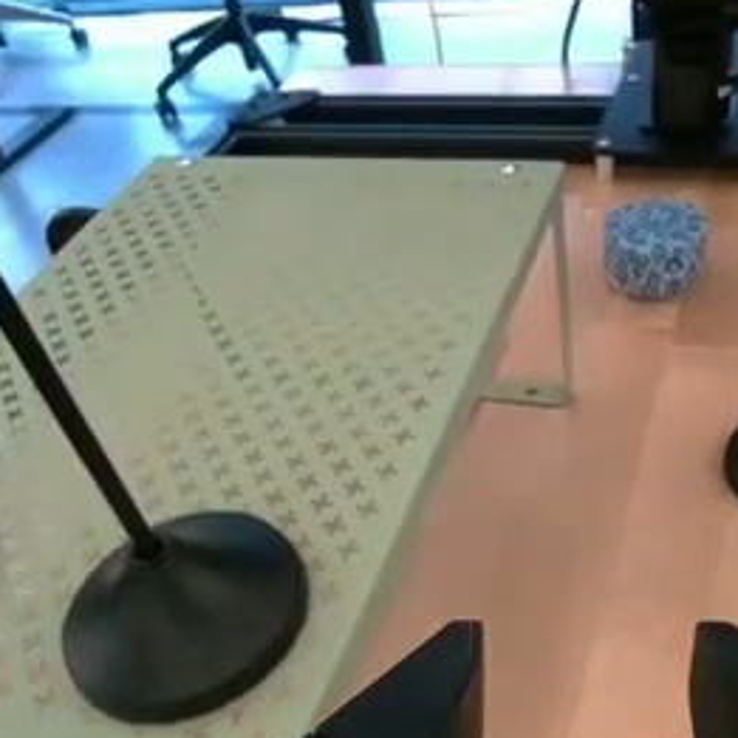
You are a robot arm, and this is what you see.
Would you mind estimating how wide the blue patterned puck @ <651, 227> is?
0.057 m.
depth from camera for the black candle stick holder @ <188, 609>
0.242 m.
